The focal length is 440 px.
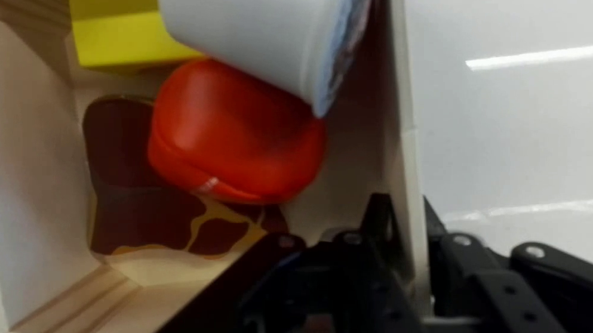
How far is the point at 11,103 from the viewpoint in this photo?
160mm

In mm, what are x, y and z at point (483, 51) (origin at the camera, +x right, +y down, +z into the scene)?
(83, -51, 193)

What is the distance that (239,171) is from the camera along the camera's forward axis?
14.3cm

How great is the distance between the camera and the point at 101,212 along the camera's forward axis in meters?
0.198

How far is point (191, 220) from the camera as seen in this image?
19.6 centimetres

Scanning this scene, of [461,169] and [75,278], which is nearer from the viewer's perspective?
[75,278]

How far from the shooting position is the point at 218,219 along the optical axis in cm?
19.5

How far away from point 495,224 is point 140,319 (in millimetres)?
162

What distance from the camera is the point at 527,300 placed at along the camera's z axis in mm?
91

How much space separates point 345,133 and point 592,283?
11.2 centimetres

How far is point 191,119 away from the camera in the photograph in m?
0.141

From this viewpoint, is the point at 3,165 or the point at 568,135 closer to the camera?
the point at 3,165

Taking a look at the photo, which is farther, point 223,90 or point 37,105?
point 37,105

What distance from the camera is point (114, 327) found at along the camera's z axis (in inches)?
6.43

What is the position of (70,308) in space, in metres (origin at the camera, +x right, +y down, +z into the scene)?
(-0.084, 0.053, 0.165)

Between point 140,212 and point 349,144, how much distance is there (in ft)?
0.320

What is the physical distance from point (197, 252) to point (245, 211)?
29mm

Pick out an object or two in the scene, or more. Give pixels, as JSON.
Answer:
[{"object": "white coffee pod", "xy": [249, 15]}]
